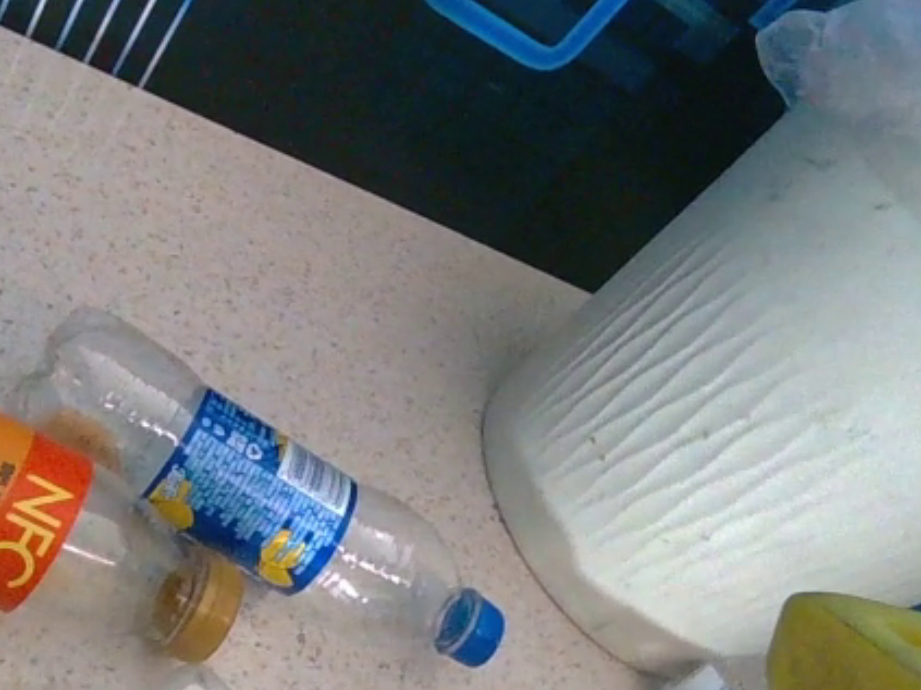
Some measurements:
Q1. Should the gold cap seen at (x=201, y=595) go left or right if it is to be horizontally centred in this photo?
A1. Right

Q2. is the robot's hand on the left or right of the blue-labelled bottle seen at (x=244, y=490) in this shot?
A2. Right

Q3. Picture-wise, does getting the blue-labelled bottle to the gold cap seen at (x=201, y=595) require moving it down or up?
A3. Down

